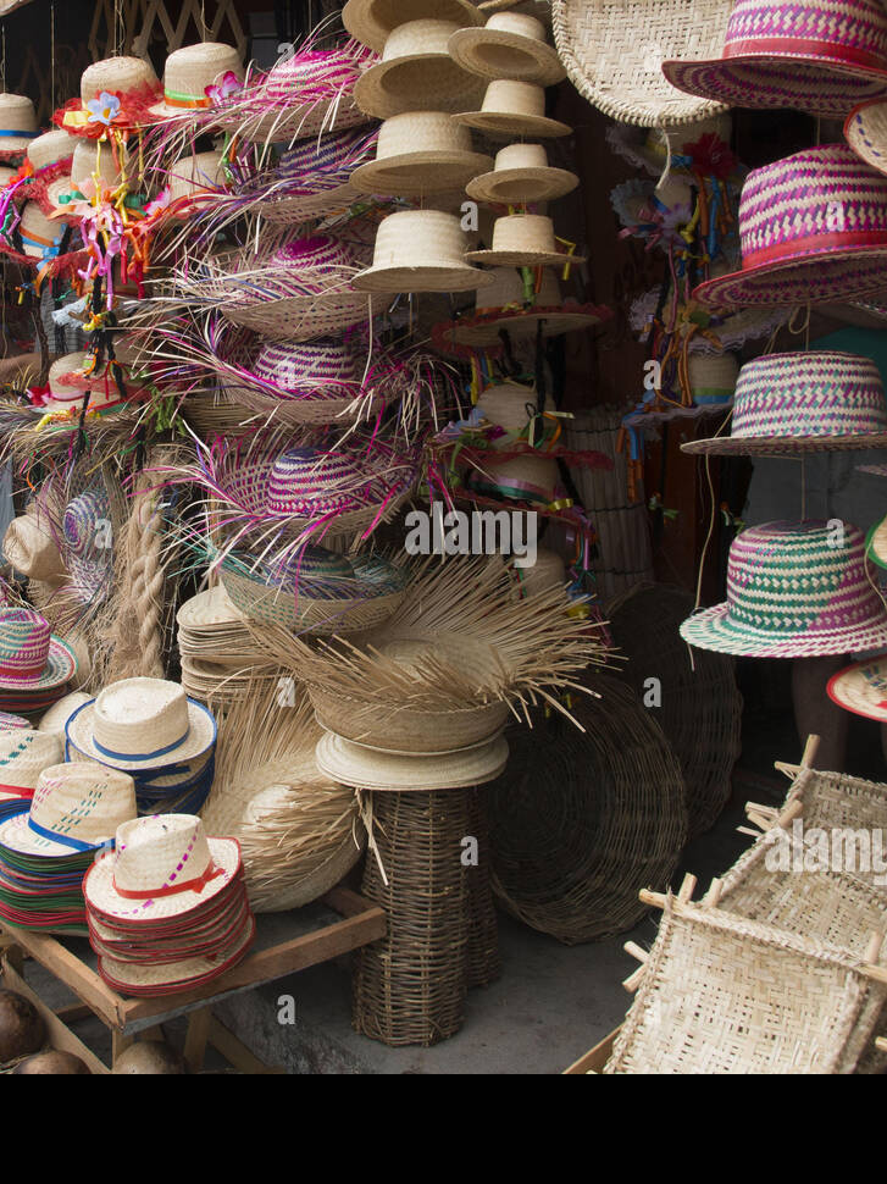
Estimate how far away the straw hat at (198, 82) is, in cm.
335.9
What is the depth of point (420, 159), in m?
2.559
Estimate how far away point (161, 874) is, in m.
2.438
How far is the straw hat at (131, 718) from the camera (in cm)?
299.4
